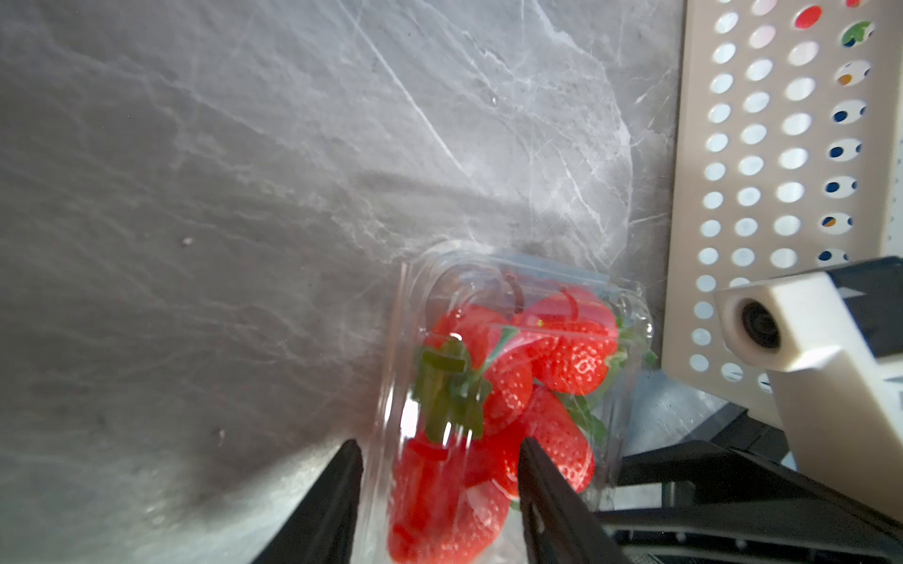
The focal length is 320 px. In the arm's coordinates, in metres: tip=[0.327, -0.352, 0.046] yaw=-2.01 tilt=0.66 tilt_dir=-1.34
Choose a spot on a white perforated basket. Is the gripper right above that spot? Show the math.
White perforated basket: pixel (791, 145)
Spot straight below the gripper: (444, 456)
Error right in the picture ≈ 0.181 m
Error up in the picture ≈ 0.105 m
Picture right, in the arm's axes = (cos(yaw), sin(yaw)) = (cos(-2.01), sin(-2.01)) = (-0.425, -0.905)
Picture up, in the arm's axes = (-sin(yaw), cos(yaw)) = (0.905, -0.425)
Move = error right × picture right + error up × picture up = 0.181 × (-0.425, -0.905) + 0.105 × (0.905, -0.425) = (0.018, -0.208) m
New position = tip + move = (0.327, -0.352) + (0.018, -0.208) = (0.345, -0.560) m
Distance to move = √(0.018² + (-0.208)²) = 0.209 m
Lined up (within 0.02 m)? 0.209 ≥ 0.02, so no
